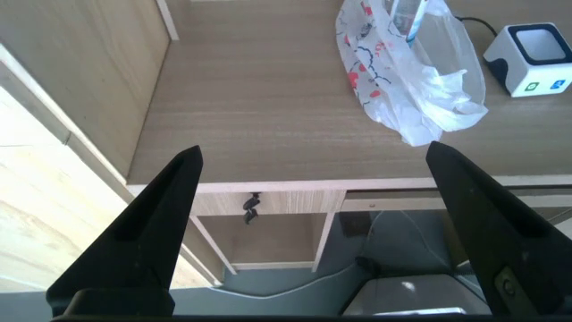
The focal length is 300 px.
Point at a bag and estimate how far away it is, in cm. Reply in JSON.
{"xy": [417, 84], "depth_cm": 35.8}
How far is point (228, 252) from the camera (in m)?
0.88
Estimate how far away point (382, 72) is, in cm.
42.9
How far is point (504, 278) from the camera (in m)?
0.08
